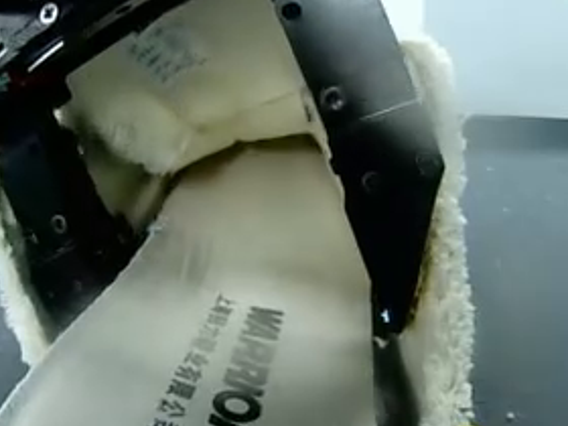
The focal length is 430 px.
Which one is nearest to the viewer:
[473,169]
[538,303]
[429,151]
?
[429,151]

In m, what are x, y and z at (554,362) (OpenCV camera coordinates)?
(0.102, 0.052, 0.130)

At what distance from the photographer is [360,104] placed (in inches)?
3.12

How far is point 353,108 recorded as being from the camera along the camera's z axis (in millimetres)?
80

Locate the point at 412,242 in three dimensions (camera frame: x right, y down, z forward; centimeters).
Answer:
(2.7, 0.6, 8.7)

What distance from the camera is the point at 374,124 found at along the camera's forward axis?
0.080 metres

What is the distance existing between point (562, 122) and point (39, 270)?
0.470 meters

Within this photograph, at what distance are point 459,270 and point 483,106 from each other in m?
0.350

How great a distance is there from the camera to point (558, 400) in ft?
0.379

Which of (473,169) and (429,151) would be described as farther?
(473,169)

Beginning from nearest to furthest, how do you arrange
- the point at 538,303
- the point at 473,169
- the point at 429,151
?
1. the point at 429,151
2. the point at 538,303
3. the point at 473,169

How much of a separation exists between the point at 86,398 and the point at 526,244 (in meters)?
0.207

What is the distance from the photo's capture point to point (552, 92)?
0.378 meters

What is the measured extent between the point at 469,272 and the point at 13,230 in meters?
0.180

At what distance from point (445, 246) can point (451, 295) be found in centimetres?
1.0

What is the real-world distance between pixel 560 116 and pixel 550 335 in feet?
1.174

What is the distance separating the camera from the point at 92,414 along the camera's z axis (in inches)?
2.77

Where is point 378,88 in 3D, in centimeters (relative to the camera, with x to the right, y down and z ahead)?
(1.8, -2.4, 7.9)

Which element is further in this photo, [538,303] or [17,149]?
[538,303]

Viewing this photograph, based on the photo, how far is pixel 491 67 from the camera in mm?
356

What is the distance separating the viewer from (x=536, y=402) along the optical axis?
0.382 ft

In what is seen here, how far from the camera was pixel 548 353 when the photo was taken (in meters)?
0.134
